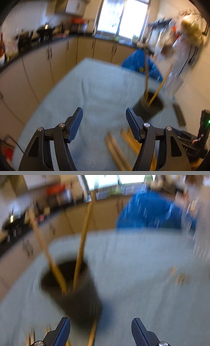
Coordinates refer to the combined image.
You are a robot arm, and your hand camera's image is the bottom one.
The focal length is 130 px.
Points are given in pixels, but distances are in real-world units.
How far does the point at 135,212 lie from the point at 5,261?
40.94 inches

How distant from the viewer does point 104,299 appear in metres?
0.24

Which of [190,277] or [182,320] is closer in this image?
[182,320]

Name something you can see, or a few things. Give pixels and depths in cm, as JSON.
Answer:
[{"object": "dark holder", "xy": [80, 303], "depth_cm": 16.8}, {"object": "grey-clothed table", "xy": [153, 300], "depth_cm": 20.9}, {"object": "blue bag", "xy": [152, 210], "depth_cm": 64.6}]

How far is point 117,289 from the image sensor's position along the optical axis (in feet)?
0.83

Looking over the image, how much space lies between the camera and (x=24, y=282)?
0.36 m

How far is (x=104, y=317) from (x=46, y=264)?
32.0 cm

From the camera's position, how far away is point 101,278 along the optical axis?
292mm

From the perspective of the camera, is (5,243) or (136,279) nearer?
(136,279)

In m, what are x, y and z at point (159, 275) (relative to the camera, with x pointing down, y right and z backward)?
(0.028, 0.121, -0.258)

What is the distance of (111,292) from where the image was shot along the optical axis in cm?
24.9

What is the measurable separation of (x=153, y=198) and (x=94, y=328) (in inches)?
27.17

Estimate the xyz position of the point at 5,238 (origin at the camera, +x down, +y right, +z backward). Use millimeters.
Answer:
(-364, -1235, -1203)

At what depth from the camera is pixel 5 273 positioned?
31.99 inches

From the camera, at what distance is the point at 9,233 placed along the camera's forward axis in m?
1.08

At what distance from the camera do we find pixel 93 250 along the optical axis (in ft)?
1.35

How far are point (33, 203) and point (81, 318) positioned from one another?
6.769 ft

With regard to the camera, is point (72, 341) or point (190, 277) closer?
point (72, 341)
